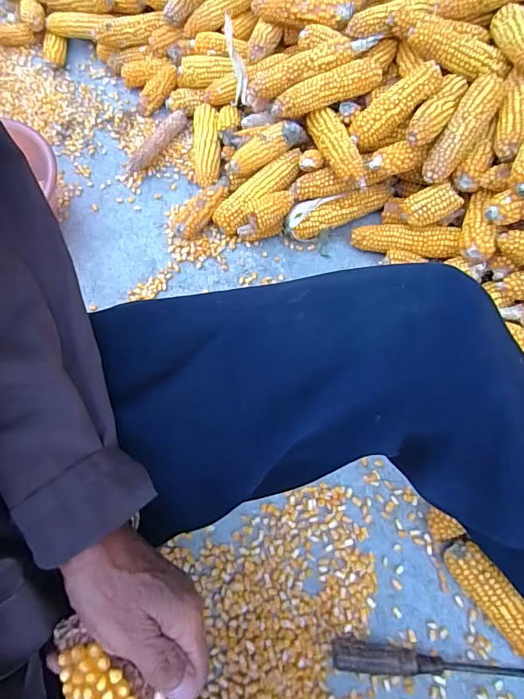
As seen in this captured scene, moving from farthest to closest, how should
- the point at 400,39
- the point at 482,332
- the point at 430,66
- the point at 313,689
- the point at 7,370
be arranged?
the point at 400,39, the point at 430,66, the point at 313,689, the point at 482,332, the point at 7,370

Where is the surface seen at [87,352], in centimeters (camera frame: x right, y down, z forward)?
(-11.3, 0.0, 28.8)

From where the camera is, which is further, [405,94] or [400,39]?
[400,39]

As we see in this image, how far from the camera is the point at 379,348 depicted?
284 mm

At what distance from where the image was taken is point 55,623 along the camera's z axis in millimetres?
267

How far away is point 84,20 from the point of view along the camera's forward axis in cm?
83.3

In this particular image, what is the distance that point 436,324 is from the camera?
284 millimetres

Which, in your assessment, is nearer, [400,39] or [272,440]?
[272,440]

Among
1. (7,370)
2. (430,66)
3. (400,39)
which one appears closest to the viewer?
(7,370)

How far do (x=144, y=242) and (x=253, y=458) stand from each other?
0.532 metres

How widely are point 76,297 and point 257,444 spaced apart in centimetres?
15.1

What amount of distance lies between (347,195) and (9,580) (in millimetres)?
650

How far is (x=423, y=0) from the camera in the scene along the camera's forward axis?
696mm

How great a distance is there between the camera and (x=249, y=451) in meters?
0.308

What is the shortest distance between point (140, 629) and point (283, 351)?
0.168m

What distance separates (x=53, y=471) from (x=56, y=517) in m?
0.024

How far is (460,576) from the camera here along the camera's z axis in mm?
562

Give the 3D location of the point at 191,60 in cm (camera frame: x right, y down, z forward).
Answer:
(-13.0, -53.3, 76.5)

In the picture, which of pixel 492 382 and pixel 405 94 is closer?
pixel 492 382

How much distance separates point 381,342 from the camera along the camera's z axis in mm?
284

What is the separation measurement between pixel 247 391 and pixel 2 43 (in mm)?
1069

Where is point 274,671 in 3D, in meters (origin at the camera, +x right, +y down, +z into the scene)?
(0.012, 0.351, 0.552)

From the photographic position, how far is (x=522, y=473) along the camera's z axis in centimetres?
35.3
